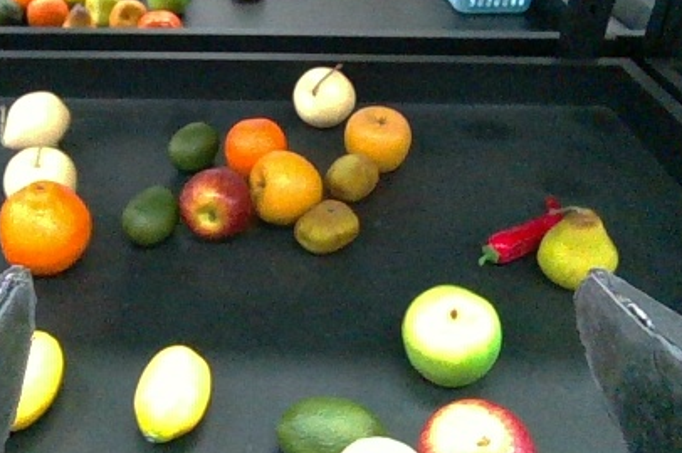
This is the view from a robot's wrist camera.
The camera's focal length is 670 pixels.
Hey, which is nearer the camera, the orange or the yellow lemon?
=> the yellow lemon
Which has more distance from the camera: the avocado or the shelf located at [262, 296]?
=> the shelf
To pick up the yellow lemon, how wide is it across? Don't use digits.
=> sixty millimetres
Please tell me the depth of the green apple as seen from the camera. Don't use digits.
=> five hundred sixty millimetres
